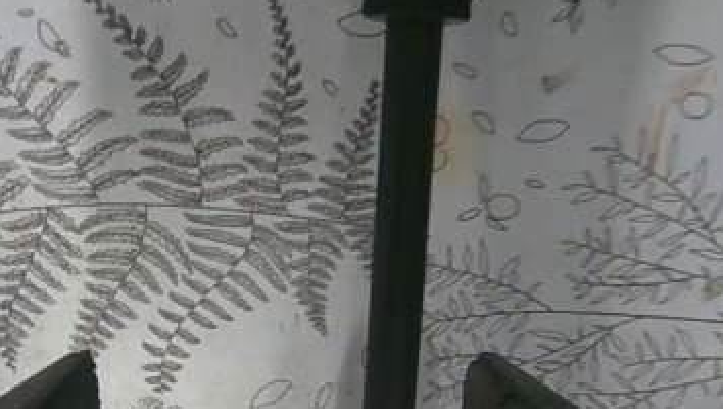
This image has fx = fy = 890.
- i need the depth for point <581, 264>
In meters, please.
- I'd estimate 0.206 m.
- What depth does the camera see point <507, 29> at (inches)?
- Somewhere near 7.6 in.
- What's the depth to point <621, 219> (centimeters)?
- That's 20.3 cm.
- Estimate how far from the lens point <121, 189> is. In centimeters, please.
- Maybe 20.4 cm.
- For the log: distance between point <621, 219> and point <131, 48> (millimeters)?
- Approximately 115 mm.
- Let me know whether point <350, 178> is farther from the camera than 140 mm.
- yes
